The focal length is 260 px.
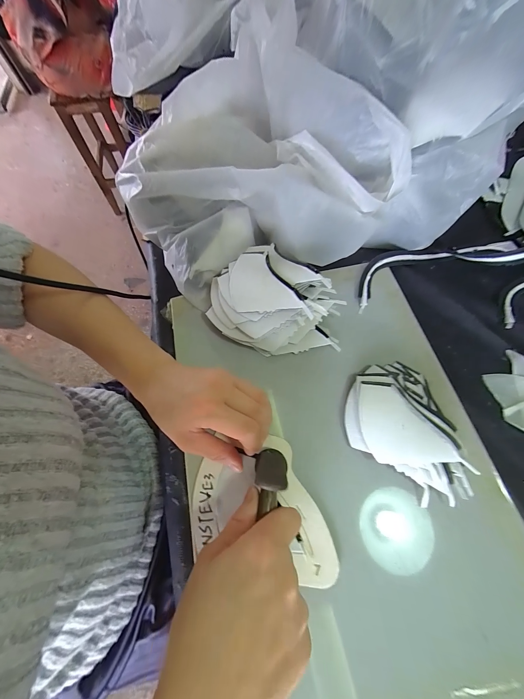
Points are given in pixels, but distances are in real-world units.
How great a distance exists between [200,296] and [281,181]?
151 millimetres

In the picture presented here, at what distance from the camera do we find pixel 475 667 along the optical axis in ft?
0.624

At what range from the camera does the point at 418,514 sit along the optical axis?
9.09 inches

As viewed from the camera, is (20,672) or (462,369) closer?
(20,672)

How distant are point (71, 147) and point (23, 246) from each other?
1.996 m

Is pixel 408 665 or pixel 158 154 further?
pixel 158 154

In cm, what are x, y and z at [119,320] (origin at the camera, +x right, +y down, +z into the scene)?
(-14.6, -3.0, 26.3)

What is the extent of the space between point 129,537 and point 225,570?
151mm

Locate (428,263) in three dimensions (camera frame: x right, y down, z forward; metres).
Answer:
(0.238, -0.123, 0.368)

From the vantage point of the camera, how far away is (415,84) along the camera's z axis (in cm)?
23.0

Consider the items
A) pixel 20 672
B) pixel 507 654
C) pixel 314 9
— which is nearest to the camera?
pixel 20 672

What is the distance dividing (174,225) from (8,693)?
356 mm

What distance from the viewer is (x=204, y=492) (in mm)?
236

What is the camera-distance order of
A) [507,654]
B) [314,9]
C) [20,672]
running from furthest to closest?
[314,9] → [507,654] → [20,672]

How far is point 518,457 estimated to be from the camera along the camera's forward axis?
0.269 metres

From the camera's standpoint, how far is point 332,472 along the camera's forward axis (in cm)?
25.6

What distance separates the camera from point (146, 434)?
340mm

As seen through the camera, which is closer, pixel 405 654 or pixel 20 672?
pixel 20 672

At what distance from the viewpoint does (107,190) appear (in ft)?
4.176

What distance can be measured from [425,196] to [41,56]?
1279 millimetres

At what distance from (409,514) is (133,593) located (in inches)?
11.73

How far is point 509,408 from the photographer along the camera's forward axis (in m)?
0.285

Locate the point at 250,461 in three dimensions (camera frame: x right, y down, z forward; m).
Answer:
(-0.011, 0.108, 0.247)
